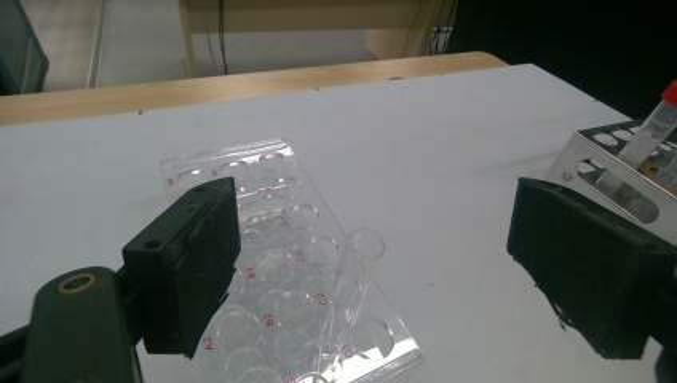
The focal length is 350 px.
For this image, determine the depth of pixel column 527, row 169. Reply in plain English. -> From the lens, pixel column 527, row 169 is about 0.360 m away.
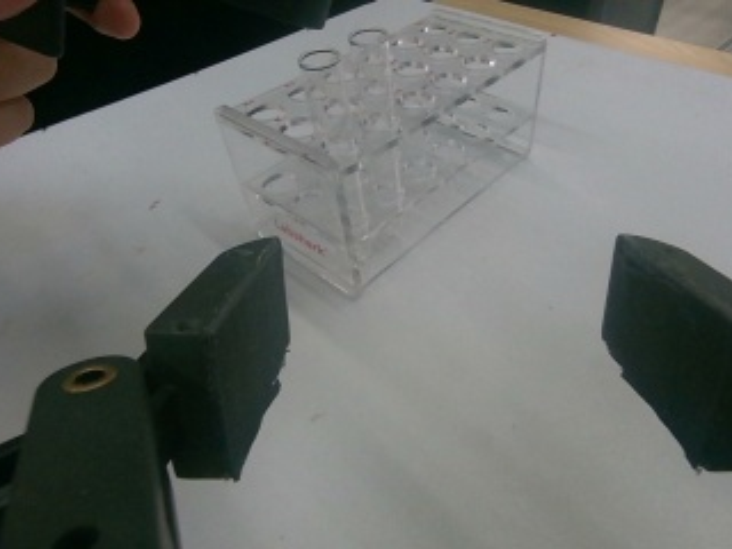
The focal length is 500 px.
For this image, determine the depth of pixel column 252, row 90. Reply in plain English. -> From the lens, pixel column 252, row 90 is about 0.408 m away.
